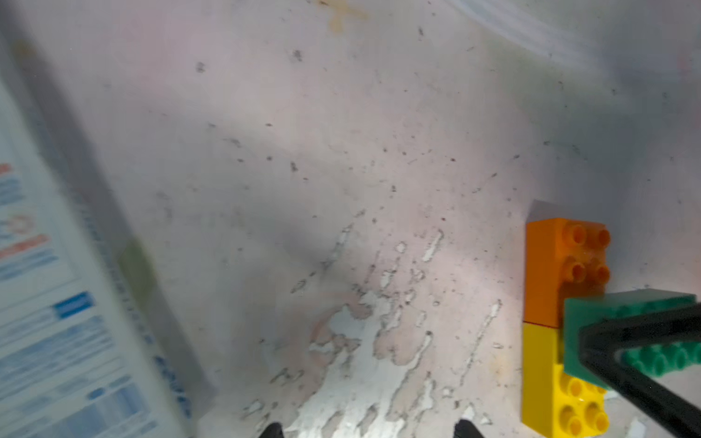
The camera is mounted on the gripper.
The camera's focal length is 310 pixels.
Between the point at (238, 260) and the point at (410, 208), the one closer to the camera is the point at (238, 260).
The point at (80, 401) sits 92 mm from the camera.
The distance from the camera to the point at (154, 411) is 96 mm.
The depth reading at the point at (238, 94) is 130 mm.
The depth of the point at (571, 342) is 126 mm.
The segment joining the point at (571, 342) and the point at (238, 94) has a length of 169 mm.
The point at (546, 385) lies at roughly 134 mm from the camera.
